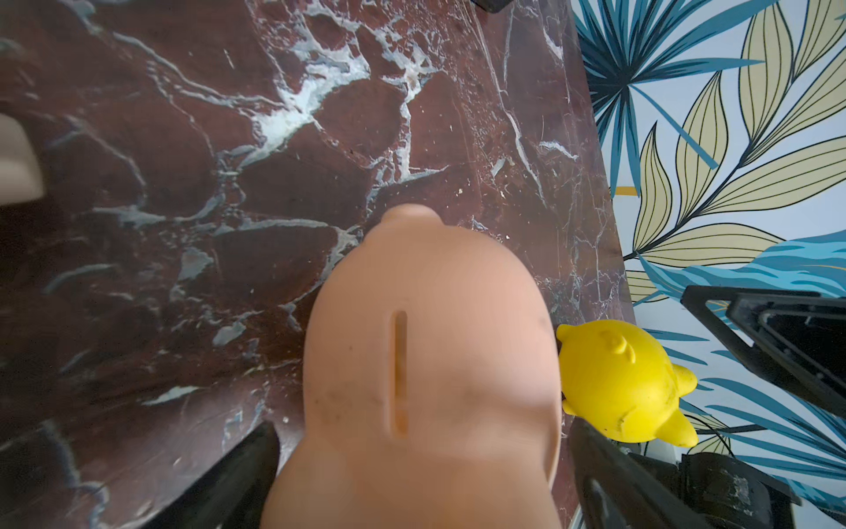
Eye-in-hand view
Prompt: In a straight line, how far is the yellow piggy bank from the fingertips? Use cm.
Response: 25.2 cm

